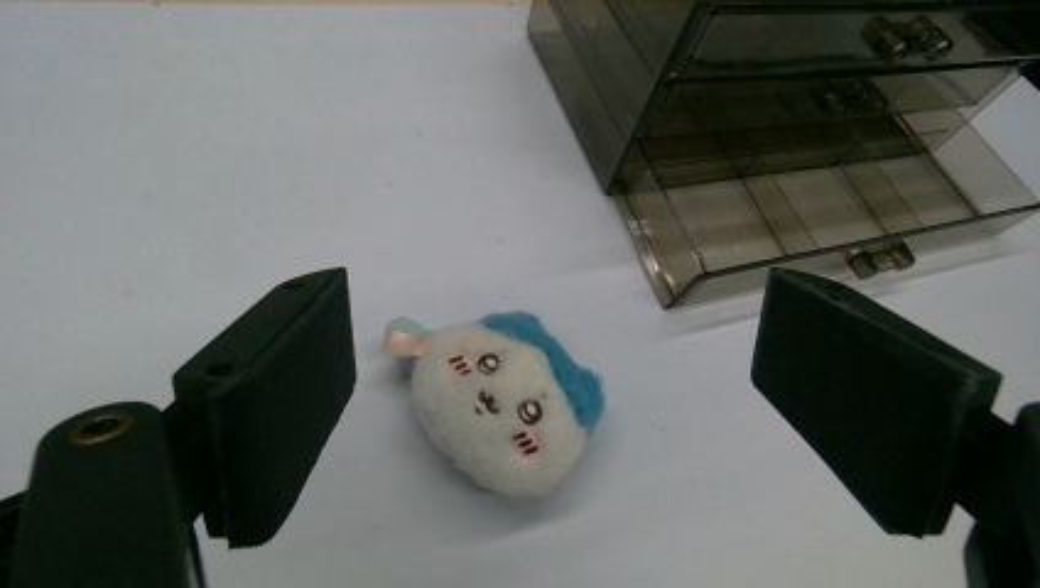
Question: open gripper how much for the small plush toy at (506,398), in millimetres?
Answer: approx. 65 mm

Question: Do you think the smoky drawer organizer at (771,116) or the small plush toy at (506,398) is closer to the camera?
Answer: the small plush toy

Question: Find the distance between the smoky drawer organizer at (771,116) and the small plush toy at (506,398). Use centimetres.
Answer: approx. 18.9 cm

